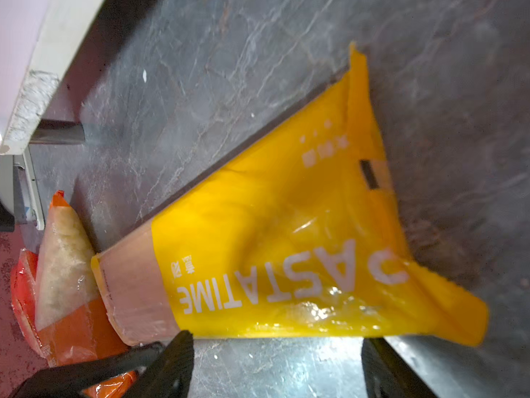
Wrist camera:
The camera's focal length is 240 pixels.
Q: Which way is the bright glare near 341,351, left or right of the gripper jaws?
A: For the bright glare near 341,351, it's right.
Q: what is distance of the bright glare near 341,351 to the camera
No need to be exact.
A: Roughly 12 cm.
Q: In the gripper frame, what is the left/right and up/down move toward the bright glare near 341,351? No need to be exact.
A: Go 3 cm to the right and 2 cm down.
